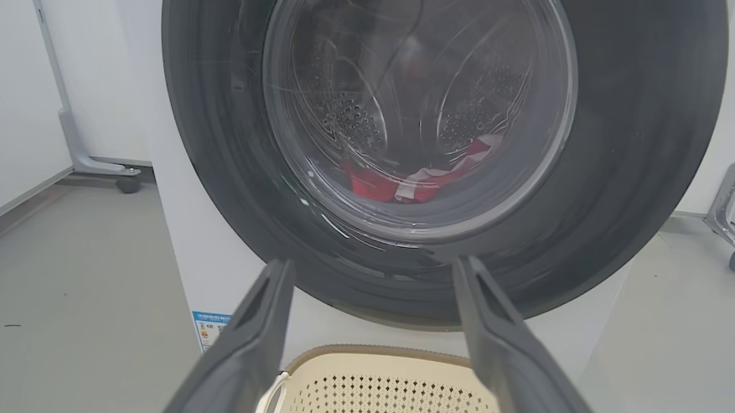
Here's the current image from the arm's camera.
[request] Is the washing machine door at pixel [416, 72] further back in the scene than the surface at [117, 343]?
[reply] Nope.
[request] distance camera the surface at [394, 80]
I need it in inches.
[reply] Approx. 16 inches.
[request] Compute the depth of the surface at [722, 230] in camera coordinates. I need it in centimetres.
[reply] Approx. 95 centimetres.
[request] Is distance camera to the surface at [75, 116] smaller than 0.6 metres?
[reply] Nope.
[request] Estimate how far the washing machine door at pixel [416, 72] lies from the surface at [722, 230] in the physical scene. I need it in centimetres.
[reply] Approx. 97 centimetres.
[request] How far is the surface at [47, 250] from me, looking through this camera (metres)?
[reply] Approx. 0.86 metres.
